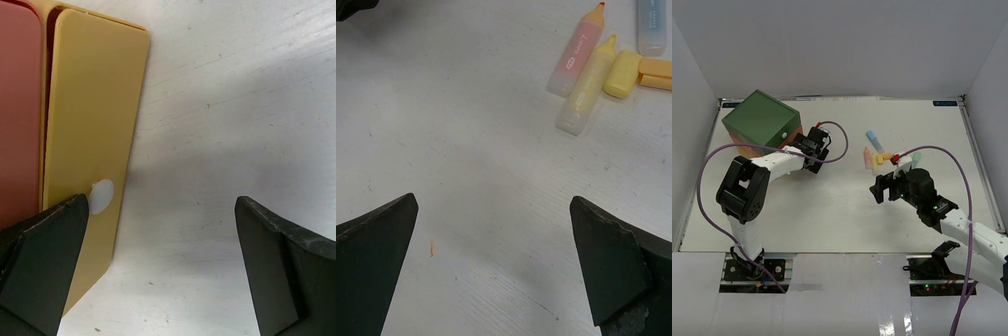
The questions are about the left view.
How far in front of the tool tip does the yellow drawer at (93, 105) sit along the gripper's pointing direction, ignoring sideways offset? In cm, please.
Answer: 1.9
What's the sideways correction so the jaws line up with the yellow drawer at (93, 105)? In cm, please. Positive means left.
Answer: 3.0
